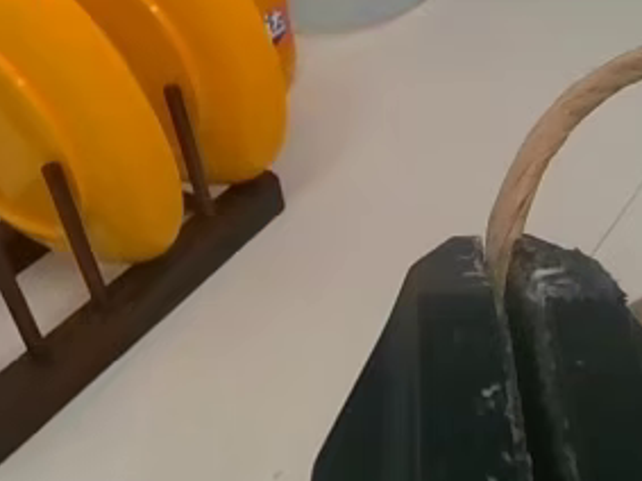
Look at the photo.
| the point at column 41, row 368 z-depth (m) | 0.400 |
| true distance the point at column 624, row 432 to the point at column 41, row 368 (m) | 0.367 |
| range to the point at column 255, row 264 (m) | 0.460 |
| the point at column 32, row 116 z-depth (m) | 0.362 |
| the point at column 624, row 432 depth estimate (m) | 0.063 |
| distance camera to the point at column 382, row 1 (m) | 0.667 |
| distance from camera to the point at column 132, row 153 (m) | 0.367 |
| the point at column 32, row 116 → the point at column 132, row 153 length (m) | 0.040 |
